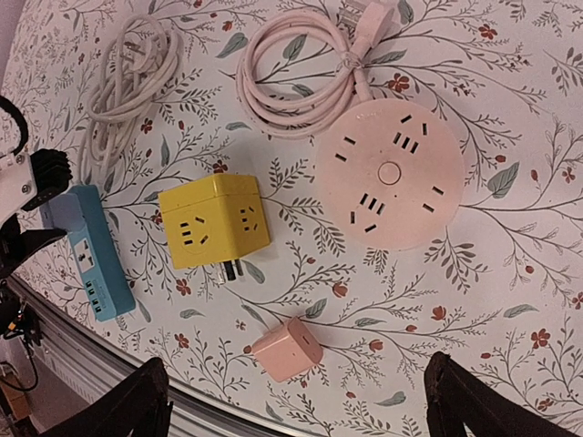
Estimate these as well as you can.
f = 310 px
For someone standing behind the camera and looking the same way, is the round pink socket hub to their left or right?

Right.

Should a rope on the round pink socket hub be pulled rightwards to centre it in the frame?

No.

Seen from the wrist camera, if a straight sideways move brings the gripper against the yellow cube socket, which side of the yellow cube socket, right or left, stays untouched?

Left.

